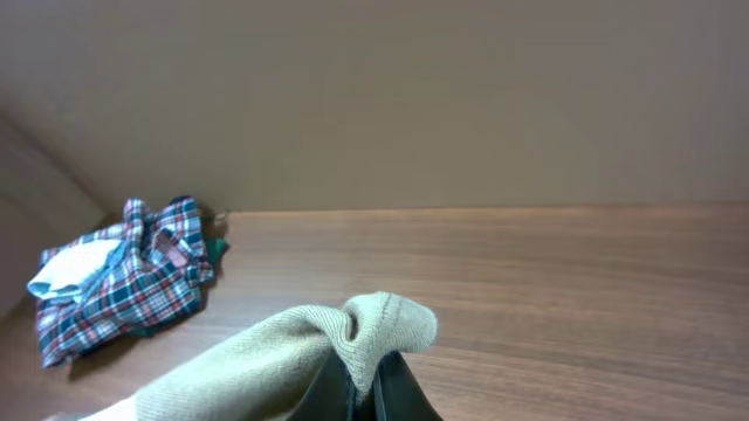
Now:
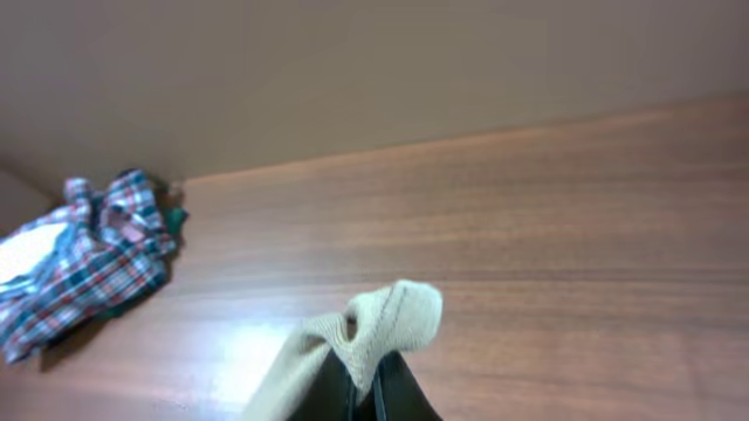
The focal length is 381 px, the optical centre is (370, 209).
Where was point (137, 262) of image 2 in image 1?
[177, 287]
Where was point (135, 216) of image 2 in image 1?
[181, 242]
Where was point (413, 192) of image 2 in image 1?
[450, 255]
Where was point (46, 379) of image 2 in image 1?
[73, 389]
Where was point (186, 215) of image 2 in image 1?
[227, 247]
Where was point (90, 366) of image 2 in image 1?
[116, 383]
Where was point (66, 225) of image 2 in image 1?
[119, 242]
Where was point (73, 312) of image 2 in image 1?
[110, 327]
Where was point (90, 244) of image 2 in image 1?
[139, 264]
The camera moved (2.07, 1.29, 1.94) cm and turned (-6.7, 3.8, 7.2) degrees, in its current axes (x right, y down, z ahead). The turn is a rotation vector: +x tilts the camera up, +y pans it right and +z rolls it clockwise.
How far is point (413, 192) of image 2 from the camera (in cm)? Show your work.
Match in image 1: (450, 255)
Lens distortion: small
Without the rotation = (450, 255) rotated by (6.7, -3.8, -7.2) degrees = (426, 201)
Shift in x = 426 - 413 = 13 px
Pixels from centre = 426 - 370 = 56 px
Depth = (focal length · move right - pixels from centre · move ahead) / shift = (381 · 2.07 - 56 · 1.94) / 13 = (788.67 - 108.64) / 13 = 680.03 / 13 = 52.3 cm
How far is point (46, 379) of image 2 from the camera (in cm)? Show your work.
Match in image 1: (73, 389)
Lens distortion: small
Without the rotation = (73, 389) rotated by (6.7, -3.8, -7.2) degrees = (71, 382)
Shift in x = 71 - 46 = 25 px
Pixels from centre = 71 - 370 = -299 px
Depth = (focal length · move right - pixels from centre · move ahead) / shift = (381 · 2.07 - (-299) · 1.94) / 25 = (788.67 - (-580.06)) / 25 = 1368.73 / 25 = 54.7 cm
